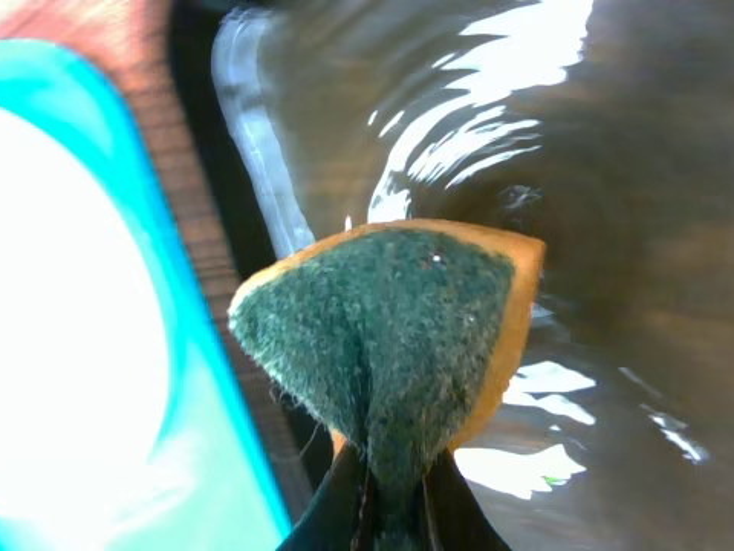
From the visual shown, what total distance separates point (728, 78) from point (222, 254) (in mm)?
176

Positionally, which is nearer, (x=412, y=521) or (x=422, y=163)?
(x=412, y=521)

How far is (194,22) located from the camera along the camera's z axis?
17.8cm

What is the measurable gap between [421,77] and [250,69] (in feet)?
0.202

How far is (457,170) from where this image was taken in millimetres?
161

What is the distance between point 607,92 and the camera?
142 millimetres

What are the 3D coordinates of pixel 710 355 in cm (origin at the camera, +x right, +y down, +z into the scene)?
(10.9, 2.5, 15.1)

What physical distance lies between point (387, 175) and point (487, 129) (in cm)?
3.6

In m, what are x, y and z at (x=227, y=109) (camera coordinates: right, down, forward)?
(-0.050, -0.060, 0.182)

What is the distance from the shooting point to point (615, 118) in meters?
0.143

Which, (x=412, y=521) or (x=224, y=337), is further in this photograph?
(x=224, y=337)

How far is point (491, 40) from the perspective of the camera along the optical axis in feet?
0.488

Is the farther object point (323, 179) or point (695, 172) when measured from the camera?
point (323, 179)

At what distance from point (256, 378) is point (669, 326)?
153 mm

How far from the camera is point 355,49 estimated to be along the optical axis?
0.535 feet

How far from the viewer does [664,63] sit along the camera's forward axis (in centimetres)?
13.6

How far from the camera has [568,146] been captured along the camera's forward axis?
14.9 cm
